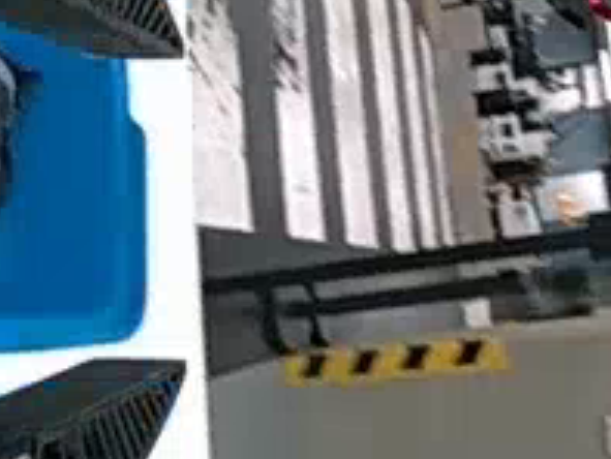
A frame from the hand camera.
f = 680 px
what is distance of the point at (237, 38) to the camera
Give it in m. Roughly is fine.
2.51
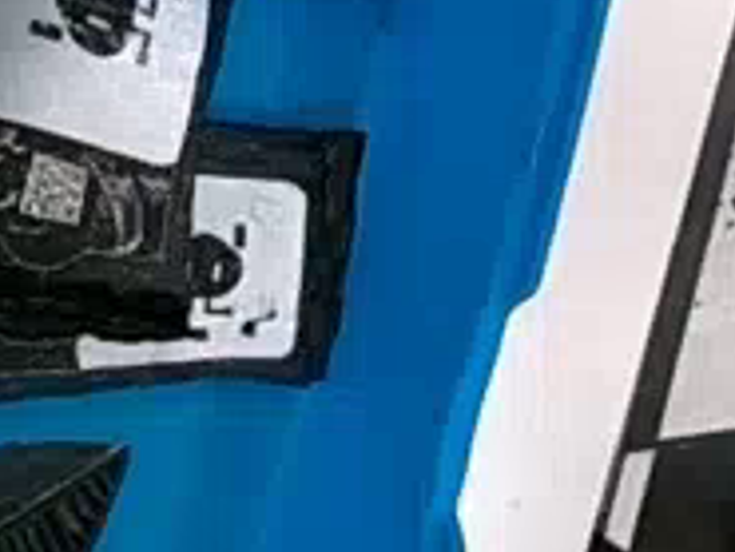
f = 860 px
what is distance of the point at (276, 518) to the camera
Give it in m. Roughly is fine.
0.33
